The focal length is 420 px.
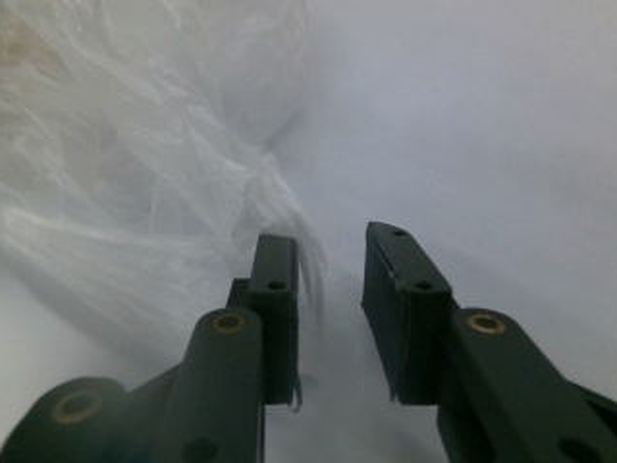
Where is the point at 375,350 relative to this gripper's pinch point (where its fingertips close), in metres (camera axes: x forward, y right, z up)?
(0.014, 0.015, -0.029)

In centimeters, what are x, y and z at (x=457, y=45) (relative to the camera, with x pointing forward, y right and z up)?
(18.1, 6.4, 8.0)

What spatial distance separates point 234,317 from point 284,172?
0.086 meters

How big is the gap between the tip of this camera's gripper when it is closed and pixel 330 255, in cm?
1.5

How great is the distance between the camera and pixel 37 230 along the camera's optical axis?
0.436 feet

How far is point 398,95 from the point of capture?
0.168 metres

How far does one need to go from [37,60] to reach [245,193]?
110mm

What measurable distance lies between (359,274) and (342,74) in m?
0.095

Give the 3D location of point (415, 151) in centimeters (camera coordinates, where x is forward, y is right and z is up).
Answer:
(15.3, 3.9, 2.9)

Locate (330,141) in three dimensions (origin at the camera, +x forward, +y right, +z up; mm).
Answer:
(157, 8, 34)

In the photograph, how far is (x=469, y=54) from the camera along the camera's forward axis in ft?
0.582

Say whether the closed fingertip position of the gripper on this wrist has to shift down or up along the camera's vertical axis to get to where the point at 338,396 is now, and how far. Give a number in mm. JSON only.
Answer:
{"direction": "down", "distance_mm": 41}

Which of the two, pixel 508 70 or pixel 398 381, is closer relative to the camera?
pixel 398 381

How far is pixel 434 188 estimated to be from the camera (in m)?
0.145

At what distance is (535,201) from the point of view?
14.1 centimetres

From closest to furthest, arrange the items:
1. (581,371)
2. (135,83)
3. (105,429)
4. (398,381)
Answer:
(105,429) → (398,381) → (581,371) → (135,83)

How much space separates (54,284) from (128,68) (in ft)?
0.283

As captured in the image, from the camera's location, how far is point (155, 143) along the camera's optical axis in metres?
0.144

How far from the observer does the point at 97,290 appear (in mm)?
121

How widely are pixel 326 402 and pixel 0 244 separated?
0.117 meters

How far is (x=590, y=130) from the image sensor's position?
153mm

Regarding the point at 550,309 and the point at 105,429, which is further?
the point at 550,309

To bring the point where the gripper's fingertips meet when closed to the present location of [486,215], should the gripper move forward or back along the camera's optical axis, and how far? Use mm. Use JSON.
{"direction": "forward", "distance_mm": 27}

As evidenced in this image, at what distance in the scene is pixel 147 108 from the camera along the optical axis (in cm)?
15.0

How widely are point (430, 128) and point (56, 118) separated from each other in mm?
142

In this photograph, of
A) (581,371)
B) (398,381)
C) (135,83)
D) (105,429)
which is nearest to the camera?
(105,429)

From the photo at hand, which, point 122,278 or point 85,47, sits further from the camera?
point 85,47
